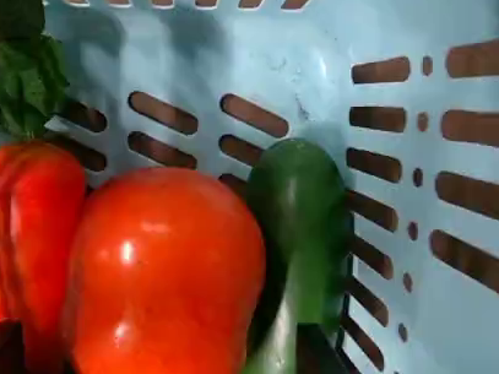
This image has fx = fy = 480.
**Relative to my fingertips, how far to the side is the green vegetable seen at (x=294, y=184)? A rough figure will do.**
right: 2 in

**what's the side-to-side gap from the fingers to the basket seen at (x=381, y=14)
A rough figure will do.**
right: 3 in

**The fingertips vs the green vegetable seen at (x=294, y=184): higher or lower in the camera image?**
lower

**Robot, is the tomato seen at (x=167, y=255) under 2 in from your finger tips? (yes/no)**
yes

